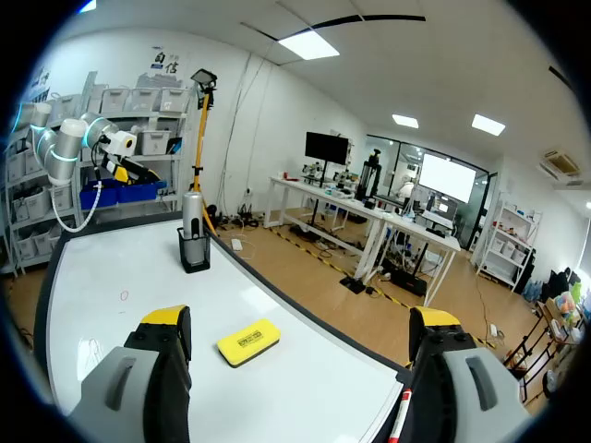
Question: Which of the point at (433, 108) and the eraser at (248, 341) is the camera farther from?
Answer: the point at (433, 108)

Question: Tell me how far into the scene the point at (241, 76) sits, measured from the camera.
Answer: 6.9 feet

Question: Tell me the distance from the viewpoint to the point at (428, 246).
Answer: 10.9 feet

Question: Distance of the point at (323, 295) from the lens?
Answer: 5.4 feet

